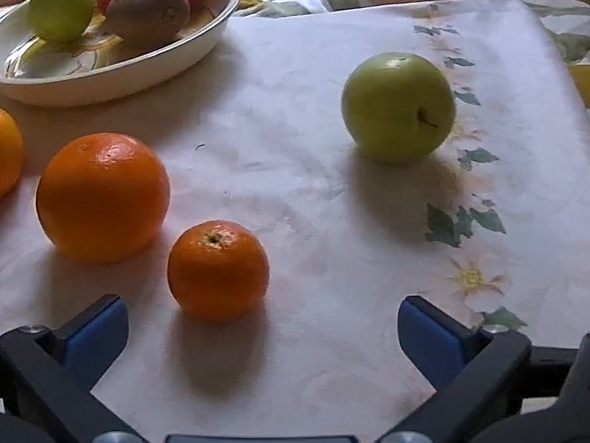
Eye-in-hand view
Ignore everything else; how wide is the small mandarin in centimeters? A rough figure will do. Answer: Close to 4 cm.
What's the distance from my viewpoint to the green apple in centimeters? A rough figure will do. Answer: The green apple sits about 21 cm away.
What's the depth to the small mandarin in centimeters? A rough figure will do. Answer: It's about 16 cm away.
